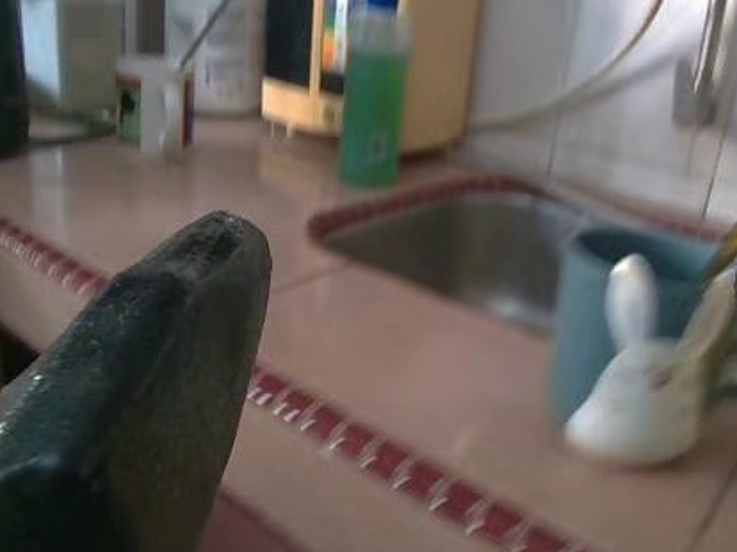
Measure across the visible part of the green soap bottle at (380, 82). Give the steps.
Actual size: about 5.6 cm
Opposite edges: (345, 79), (403, 84)
Size in the image = sqrt((403 - 345)^2 + (84 - 79)^2) = 58 px
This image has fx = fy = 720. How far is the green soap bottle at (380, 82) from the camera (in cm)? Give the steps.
Distance from the camera = focal length * actual size / size in the image = 720 * 5.6 / 58 = 69.5 cm
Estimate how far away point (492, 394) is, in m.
0.370
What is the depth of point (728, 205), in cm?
75.6
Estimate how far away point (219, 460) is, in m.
0.083
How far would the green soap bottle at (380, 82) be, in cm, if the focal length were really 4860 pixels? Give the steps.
Distance from the camera = focal length * actual size / size in the image = 4860 * 5.6 / 58 = 469.2 cm
